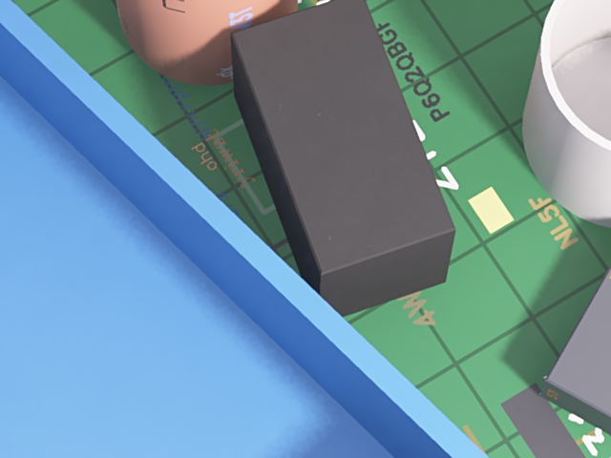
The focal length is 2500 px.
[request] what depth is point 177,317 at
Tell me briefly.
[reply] Point 177,317 appears at a camera distance of 94.6 cm.
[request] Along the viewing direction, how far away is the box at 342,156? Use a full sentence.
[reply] From where the picture was taken, the box at 342,156 is about 90.1 cm away.
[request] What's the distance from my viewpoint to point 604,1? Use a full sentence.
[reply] Relative to the camera, point 604,1 sits at a depth of 94.4 cm.
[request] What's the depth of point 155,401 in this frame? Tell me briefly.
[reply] Along the camera's viewing axis, point 155,401 is 93.5 cm out.
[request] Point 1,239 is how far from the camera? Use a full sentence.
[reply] Seen from the camera, point 1,239 lies at a depth of 95.5 cm.
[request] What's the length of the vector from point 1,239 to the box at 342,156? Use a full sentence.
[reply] In the real scene, point 1,239 and the box at 342,156 are separated by 14.4 cm, point to point.
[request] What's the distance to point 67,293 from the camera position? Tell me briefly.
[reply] Point 67,293 lies at roughly 94.9 cm from the camera.
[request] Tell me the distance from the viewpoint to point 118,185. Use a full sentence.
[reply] By my estimate, point 118,185 is 95.5 cm from the camera.
